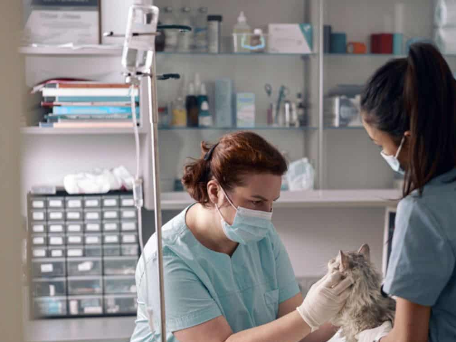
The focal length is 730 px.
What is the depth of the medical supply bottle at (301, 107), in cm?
318.9
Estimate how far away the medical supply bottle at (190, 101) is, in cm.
308.8
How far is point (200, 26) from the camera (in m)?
3.082
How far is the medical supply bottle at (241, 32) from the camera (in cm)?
312.9
